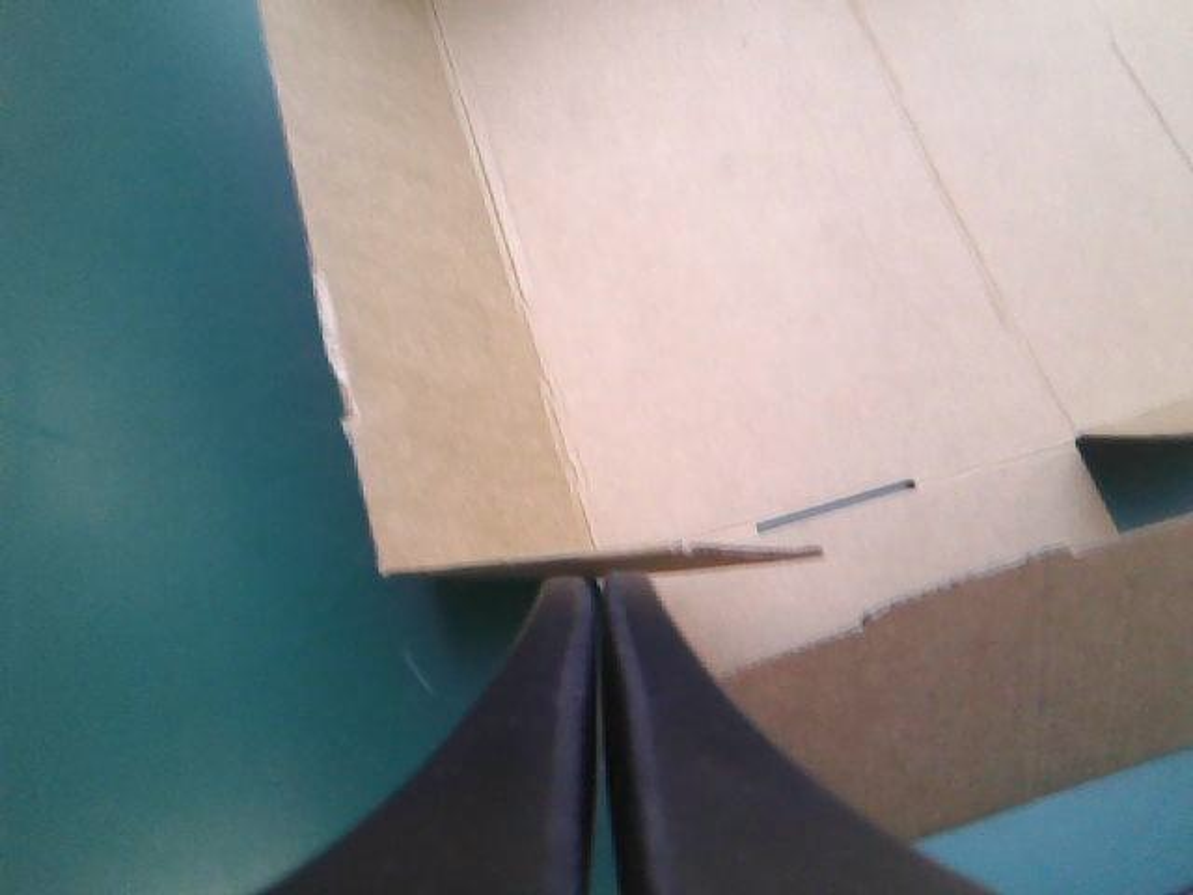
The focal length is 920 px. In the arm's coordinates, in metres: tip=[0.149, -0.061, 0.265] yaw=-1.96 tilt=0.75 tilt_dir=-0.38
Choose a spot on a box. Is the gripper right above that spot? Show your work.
Box: pixel (694, 284)
Where the gripper would land: (606, 726)
Error right in the picture ≈ 0.040 m
Error up in the picture ≈ 0.163 m
Picture right, in the arm's axes = (cos(yaw), sin(yaw)) = (cos(-1.96), sin(-1.96)) = (-0.379, -0.925)
Picture up, in the arm's axes = (-sin(yaw), cos(yaw)) = (0.925, -0.379)
Move = error right × picture right + error up × picture up = 0.040 × (-0.379, -0.925) + 0.163 × (0.925, -0.379) = (0.136, -0.099) m
Target = tip + move = (0.149, -0.061) + (0.136, -0.099) = (0.285, -0.160) m
Distance to move = √(0.136² + (-0.099)²) = 0.168 m
Lined up (within 0.02 m)? 0.168 ≥ 0.02, so no
